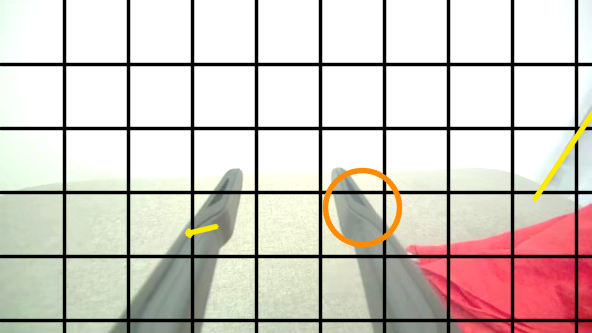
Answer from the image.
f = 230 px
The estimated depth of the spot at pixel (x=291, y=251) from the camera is 261 mm.
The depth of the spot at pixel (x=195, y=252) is 63 mm.
